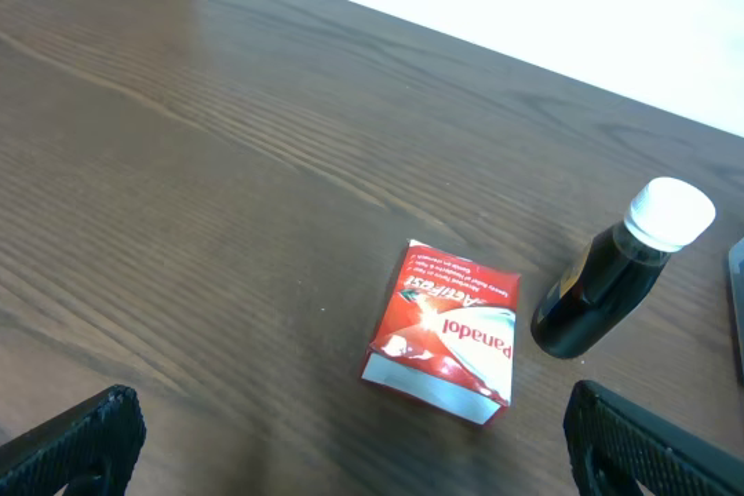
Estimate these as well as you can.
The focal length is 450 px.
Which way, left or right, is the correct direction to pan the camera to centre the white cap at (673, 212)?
right
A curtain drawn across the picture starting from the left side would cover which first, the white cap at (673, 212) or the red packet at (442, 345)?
the red packet
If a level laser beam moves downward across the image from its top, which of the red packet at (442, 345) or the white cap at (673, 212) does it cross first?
the white cap
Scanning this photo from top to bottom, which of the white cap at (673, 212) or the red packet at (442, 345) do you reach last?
the red packet
